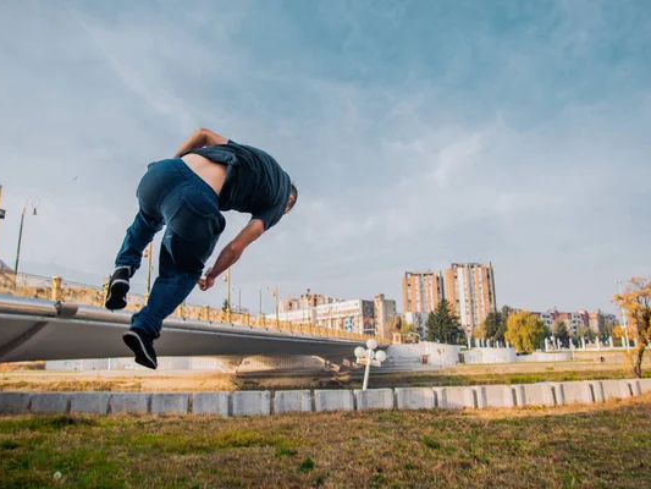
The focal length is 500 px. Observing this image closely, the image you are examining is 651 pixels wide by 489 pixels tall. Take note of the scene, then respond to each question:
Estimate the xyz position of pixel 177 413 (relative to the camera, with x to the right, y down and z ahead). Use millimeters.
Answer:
(-5395, 6167, 18093)

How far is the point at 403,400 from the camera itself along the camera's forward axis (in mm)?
19444

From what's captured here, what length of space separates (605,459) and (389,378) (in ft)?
188

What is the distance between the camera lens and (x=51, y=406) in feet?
61.6

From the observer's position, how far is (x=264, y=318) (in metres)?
45.5

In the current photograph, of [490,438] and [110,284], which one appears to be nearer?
[110,284]

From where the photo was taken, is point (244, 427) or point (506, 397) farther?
point (506, 397)

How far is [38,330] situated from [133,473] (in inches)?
759

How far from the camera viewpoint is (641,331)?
32.0m

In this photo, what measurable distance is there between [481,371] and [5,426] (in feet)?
213

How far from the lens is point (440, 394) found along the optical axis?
63.8 ft

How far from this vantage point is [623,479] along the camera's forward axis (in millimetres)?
7577

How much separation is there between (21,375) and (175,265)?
7281 centimetres

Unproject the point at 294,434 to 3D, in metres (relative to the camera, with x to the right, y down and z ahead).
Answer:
(-0.76, 4.68, 12.29)

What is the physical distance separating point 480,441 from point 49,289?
2042 cm

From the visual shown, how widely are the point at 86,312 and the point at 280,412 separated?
11574mm

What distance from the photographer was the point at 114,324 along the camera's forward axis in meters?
25.8

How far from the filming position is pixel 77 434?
12.3 m

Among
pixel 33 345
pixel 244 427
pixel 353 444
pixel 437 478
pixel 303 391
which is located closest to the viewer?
pixel 437 478

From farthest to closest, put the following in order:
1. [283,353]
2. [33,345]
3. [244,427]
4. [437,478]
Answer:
[283,353]
[33,345]
[244,427]
[437,478]

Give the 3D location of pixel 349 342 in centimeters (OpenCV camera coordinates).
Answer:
(299, 1216, 6183)

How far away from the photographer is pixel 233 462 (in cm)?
874

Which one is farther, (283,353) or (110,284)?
(283,353)
